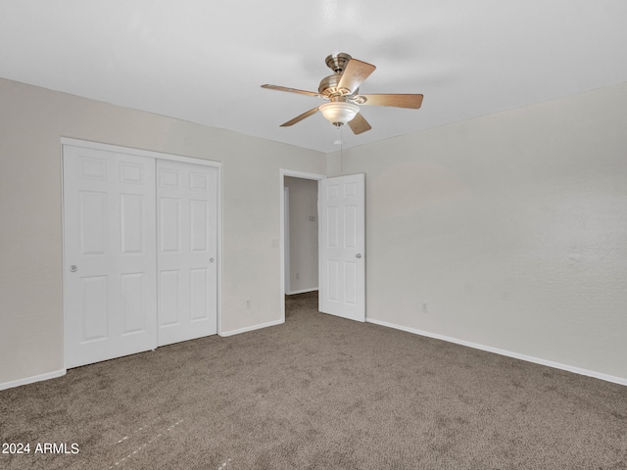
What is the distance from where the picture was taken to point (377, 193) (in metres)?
4.61

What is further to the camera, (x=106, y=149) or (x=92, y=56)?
(x=106, y=149)

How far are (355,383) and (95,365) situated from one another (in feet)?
7.87

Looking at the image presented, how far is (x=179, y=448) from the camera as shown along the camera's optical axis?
1988 mm

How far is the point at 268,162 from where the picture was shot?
4.49m

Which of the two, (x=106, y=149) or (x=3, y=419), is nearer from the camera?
(x=3, y=419)

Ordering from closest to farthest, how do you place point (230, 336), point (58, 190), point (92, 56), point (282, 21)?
point (282, 21), point (92, 56), point (58, 190), point (230, 336)

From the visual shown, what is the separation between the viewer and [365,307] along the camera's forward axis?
4742 mm

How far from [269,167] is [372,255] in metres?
1.82

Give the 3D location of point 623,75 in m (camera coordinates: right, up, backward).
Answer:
(2.44, 1.25, -2.68)

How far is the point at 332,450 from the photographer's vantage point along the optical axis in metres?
1.97

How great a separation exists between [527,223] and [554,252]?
0.34 m

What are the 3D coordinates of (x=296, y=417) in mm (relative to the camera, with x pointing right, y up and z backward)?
(-116, -1239, -2314)

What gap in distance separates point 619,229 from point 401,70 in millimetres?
2245

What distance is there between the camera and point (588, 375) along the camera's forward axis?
9.77 feet

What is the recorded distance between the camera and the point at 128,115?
11.0 ft

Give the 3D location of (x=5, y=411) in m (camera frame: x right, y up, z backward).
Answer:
(-2.15, -1.23, -2.38)

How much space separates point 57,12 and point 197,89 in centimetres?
111

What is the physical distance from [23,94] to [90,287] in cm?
172

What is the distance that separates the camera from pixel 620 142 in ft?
9.31

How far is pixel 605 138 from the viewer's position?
9.53ft

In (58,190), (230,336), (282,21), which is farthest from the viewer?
(230,336)

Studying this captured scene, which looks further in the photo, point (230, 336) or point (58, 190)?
point (230, 336)
